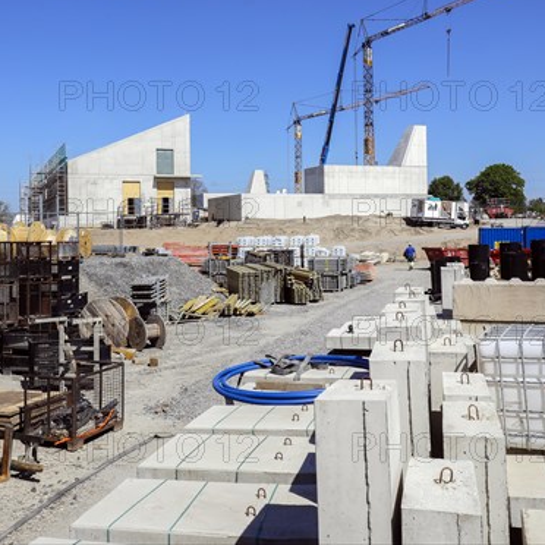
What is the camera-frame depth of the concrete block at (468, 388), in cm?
464.5
